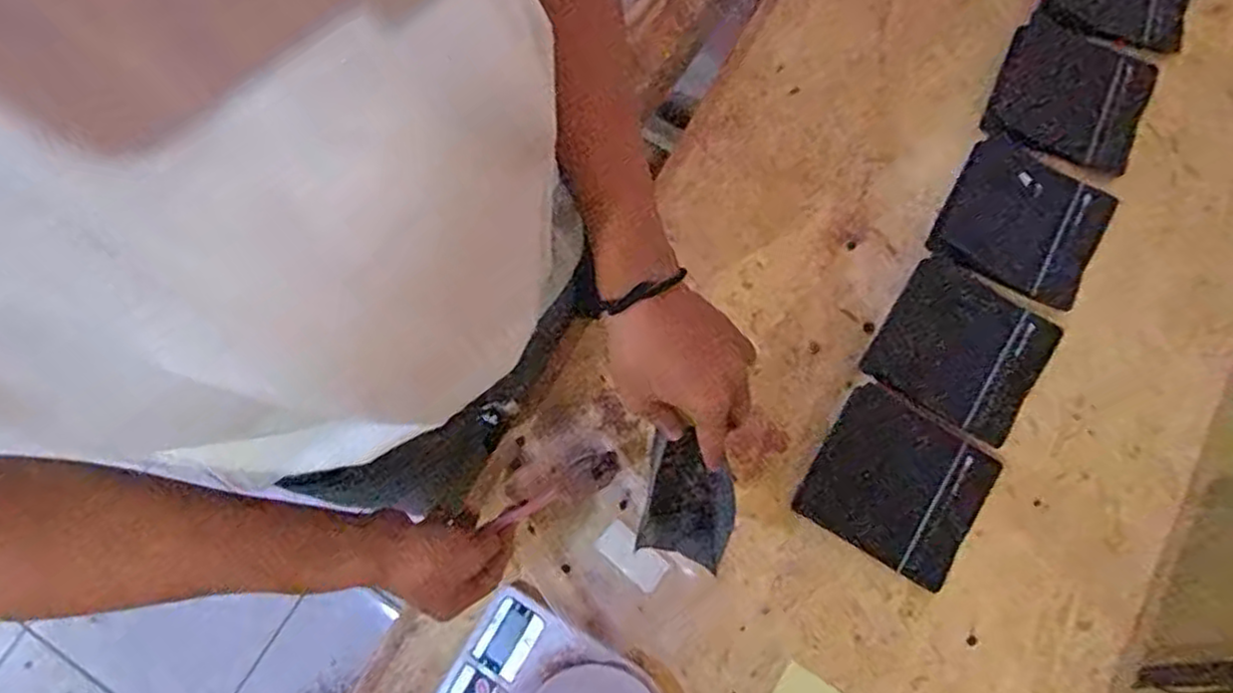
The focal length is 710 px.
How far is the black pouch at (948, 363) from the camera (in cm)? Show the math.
Edges: (892, 307), (1031, 387)
Actual size ≈ 15.3 cm
Size in the image = √((1031 - 892)² + (387 - 307)²) = 160 px
Depth = focal length · actual size / size in the image = 710 · 15.3 / 160 = 67.9 cm
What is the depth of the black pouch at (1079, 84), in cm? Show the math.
Edges: (1000, 66), (1139, 120)
Actual size ≈ 15.4 cm
Size in the image = √((1139 - 1000)² + (120 - 66)²) = 149 px
Depth = focal length · actual size / size in the image = 710 · 15.4 / 149 = 73.4 cm
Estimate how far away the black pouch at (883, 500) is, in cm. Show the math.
Edges: (823, 441), (970, 528)
Actual size ≈ 15.6 cm
Size in the image = √((970 - 823)² + (528 - 441)²) = 171 px
Depth = focal length · actual size / size in the image = 710 · 15.6 / 171 = 64.8 cm
